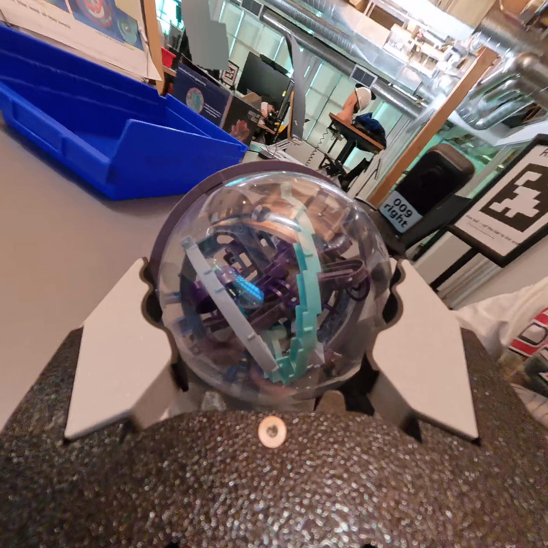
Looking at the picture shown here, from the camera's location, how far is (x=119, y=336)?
0.252 ft

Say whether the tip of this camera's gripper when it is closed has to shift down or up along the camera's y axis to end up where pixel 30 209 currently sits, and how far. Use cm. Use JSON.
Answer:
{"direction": "up", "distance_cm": 4.6}

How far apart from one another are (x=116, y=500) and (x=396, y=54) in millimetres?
6533

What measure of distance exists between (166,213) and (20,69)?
0.24 metres

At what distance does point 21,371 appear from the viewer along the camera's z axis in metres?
0.13

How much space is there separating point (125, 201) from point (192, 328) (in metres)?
0.27

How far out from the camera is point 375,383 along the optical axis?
6.8 cm

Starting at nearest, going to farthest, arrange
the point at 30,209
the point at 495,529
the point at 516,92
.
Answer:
1. the point at 495,529
2. the point at 30,209
3. the point at 516,92

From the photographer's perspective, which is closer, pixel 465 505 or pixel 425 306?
pixel 465 505

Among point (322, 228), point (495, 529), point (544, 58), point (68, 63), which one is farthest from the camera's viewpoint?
point (544, 58)

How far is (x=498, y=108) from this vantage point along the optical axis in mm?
3588

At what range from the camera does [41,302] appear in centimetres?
16.2

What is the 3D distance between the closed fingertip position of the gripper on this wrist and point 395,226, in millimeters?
178

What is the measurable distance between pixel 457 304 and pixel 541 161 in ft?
12.27

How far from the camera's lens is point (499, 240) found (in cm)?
62.7

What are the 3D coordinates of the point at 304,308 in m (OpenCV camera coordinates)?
(0.015, 0.016, 0.109)

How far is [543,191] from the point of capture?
1.893 feet

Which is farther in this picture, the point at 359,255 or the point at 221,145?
the point at 221,145

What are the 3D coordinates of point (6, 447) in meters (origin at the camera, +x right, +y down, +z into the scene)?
(-0.059, 0.038, 0.051)

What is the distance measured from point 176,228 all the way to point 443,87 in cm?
584.0

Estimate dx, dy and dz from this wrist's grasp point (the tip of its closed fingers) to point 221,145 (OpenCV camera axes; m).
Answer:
(-0.088, -0.202, 0.234)

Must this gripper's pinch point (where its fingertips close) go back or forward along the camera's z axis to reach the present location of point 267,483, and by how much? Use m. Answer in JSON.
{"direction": "back", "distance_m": 0.110}

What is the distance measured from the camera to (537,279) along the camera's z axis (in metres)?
2.67

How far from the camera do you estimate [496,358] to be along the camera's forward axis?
1.034 ft

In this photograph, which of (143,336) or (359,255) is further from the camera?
(359,255)

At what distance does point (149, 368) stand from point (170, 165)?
33.5cm

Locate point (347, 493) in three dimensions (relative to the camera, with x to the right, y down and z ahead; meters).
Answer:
(0.013, 0.040, 0.042)
